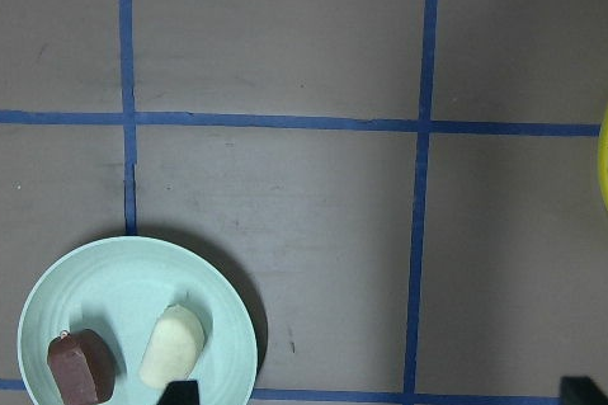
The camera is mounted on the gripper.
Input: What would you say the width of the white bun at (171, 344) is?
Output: 0.041m
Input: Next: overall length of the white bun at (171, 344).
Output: 0.066m
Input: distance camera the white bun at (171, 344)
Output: 0.465m
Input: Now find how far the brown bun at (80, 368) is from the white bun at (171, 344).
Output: 0.075m
